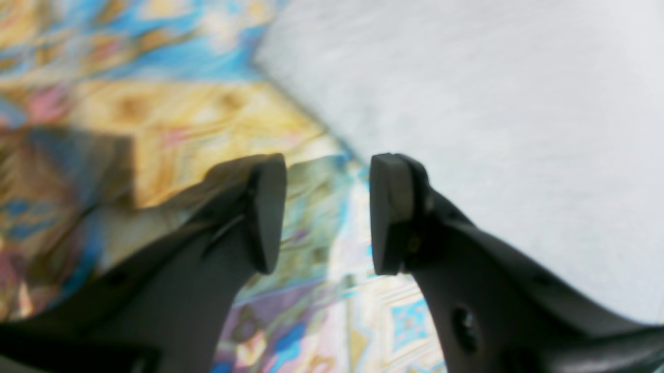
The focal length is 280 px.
Quick one: the T-shirt at (x=467, y=103) or the spot at pixel (x=428, y=200), which is farther out from the camera?
=> The T-shirt at (x=467, y=103).
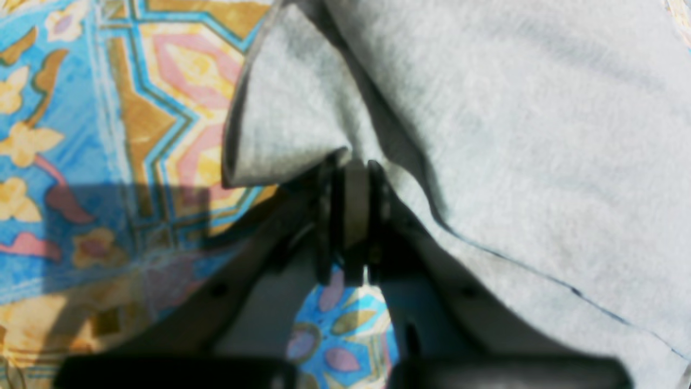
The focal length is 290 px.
Quick one: the grey cloth at (x=513, y=134) or the spot at pixel (x=348, y=262), which is farther out from the camera?
=> The grey cloth at (x=513, y=134).
